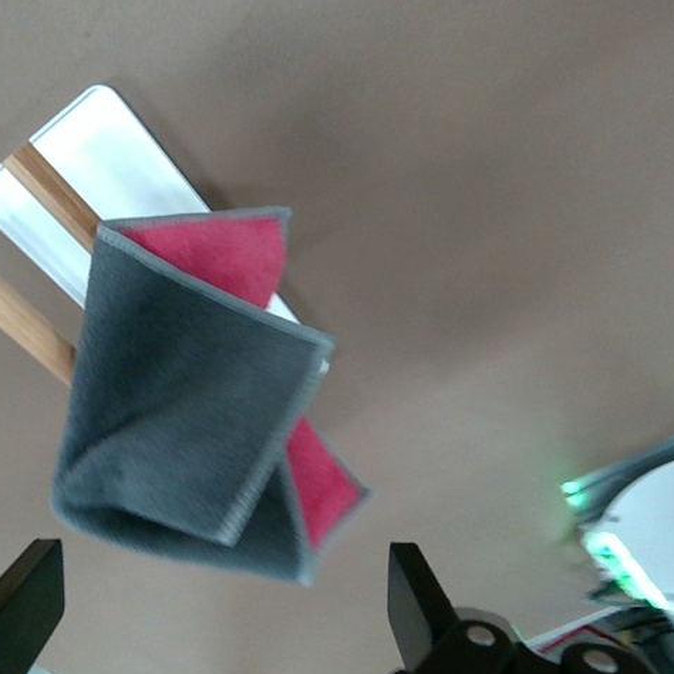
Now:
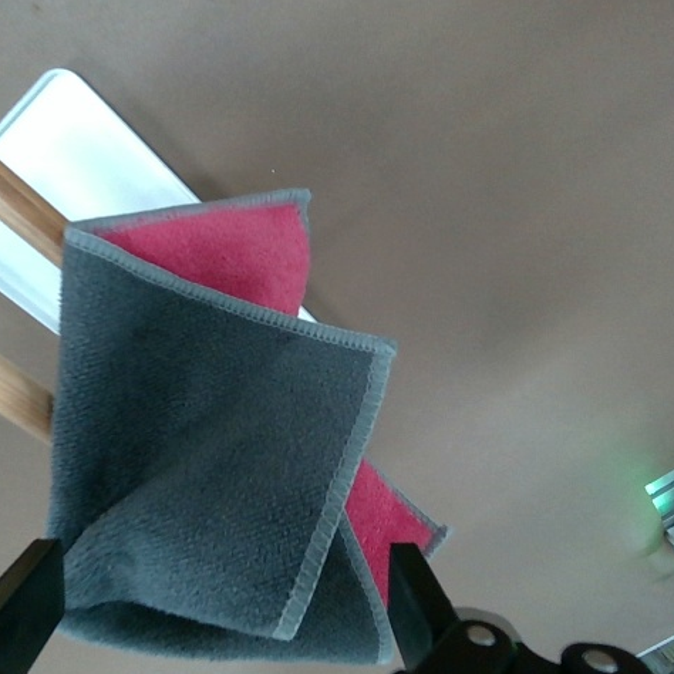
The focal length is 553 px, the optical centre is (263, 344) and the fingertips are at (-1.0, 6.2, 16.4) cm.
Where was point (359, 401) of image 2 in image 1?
[302, 378]
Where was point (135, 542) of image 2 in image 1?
[125, 461]
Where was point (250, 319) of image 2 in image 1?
[229, 307]
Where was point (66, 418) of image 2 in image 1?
[84, 367]
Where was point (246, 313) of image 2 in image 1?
[226, 302]
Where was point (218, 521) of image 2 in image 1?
[187, 452]
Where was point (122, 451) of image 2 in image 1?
[122, 395]
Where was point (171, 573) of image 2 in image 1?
[149, 486]
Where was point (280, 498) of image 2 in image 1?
[235, 442]
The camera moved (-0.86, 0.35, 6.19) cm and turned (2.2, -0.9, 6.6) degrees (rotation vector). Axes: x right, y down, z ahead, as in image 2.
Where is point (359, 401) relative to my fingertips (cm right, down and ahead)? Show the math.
Match in image 1: (302, 378)
Lens distortion: small
With the camera's turn undone = (302, 378) rotated by (-2.2, 0.9, -6.6) degrees = (316, 394)
Disparity in x = 316 - 359 = -43 px
Pixels from centre = 316 - 263 = 53 px
Depth = (focal length * move right - pixels from centre * move ahead) / disparity = (553 * (-0.86) - 53 * 6.19) / (-43) = (-475.58 - 328.07) / (-43) = -803.65 / (-43) = 18.7 cm
Right of the camera = (x - centre x) * depth / focal length = (359 - 263) * 18.7 / 553 = 3.2 cm
Down from the camera = (y - centre y) * depth / focal length = (401 - 344) * 18.7 / 553 = 1.9 cm
Offset = (right, down, depth) - fingertips = (3.2, 1.9, 18.7) - (-1.0, 6.2, 16.4) = (4.2, -4.3, 2.3) cm
Is that point where the fingertips would close? no
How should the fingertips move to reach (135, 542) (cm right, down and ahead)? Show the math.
Match in image 1: (125, 461)
Lens distortion: small
With the camera's turn undone = (125, 461) rotated by (-2.2, 0.9, -6.6) degrees = (149, 498)
Disparity in y = 498 - 542 = -44 px
Pixels from centre = 498 - 344 = 154 px
Depth = (focal length * move down - pixels from centre * move ahead) / disparity = (553 * 0.35 - 154 * 6.19) / (-44) = (193.55 - 953.26) / (-44) = -759.71 / (-44) = 17.3 cm
Right of the camera = (x - centre x) * depth / focal length = (135 - 263) * 17.3 / 553 = -4.0 cm
Down from the camera = (y - centre y) * depth / focal length = (542 - 344) * 17.3 / 553 = 6.2 cm
Offset = (right, down, depth) - fingertips = (-4.0, 6.2, 17.3) - (-1.0, 6.2, 16.4) = (-3.0, 0.0, 0.9) cm
Is that point where the fingertips would close? maybe
